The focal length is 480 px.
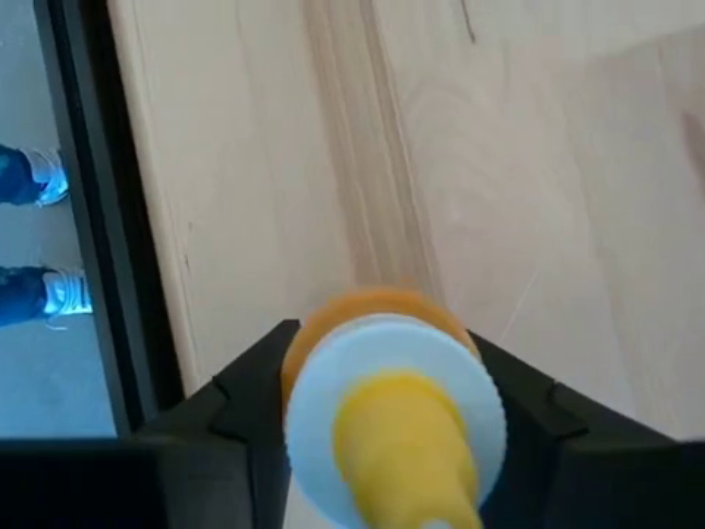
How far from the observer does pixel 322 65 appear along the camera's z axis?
157 millimetres

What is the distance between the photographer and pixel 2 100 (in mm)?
1160

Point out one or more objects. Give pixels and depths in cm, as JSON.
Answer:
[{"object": "white collar", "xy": [317, 385], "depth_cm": 6.8}, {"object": "small yellow bottle", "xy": [395, 426], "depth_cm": 5.9}, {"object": "black rail", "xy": [100, 191], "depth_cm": 16.9}]

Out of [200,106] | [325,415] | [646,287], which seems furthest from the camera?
[200,106]

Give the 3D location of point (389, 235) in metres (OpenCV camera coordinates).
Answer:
(0.012, -0.009, 0.154)

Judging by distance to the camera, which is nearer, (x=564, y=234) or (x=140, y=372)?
(x=564, y=234)

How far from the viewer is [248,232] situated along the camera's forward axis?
16.3 cm

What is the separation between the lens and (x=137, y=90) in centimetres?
17.0

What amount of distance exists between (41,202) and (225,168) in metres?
1.112

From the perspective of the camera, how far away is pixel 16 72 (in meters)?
1.150

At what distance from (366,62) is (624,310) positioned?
4.31 inches

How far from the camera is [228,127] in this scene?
0.164 metres

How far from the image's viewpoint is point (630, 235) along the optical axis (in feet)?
0.465

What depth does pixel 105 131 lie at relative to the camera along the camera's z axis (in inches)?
6.64

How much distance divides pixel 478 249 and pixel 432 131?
0.130 feet

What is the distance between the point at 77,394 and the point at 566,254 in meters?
1.241

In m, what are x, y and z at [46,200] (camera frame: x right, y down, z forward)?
(-0.704, -0.147, 1.052)

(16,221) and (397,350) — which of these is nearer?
(397,350)
